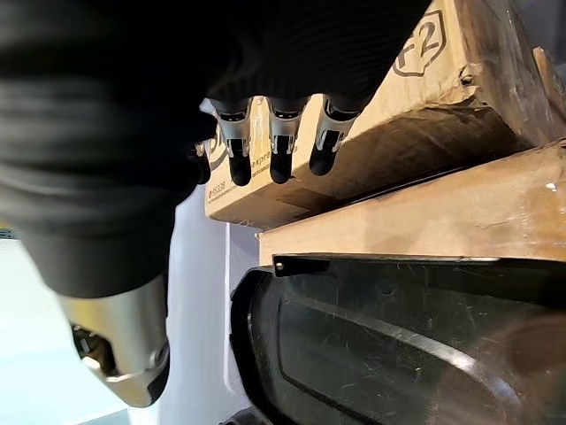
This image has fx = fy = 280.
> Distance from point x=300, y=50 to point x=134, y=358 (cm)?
8.5 cm
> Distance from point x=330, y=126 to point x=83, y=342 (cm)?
10.7 cm
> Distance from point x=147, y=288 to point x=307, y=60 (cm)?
6.3 cm
